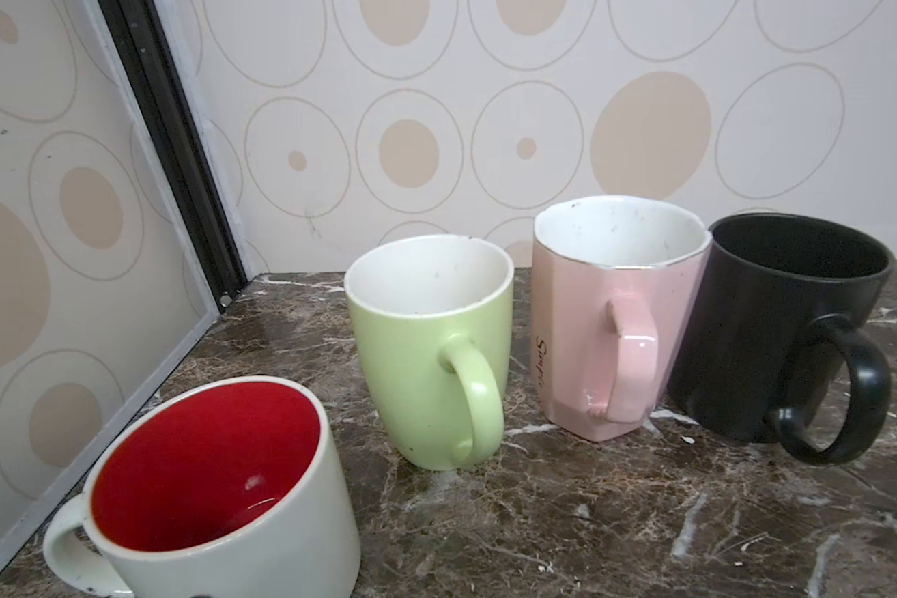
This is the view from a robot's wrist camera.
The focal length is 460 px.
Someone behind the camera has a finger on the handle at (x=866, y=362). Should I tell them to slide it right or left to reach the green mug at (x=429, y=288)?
Left
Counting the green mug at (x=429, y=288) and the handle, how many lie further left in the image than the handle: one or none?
One
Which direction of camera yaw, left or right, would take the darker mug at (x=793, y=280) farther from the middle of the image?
Left
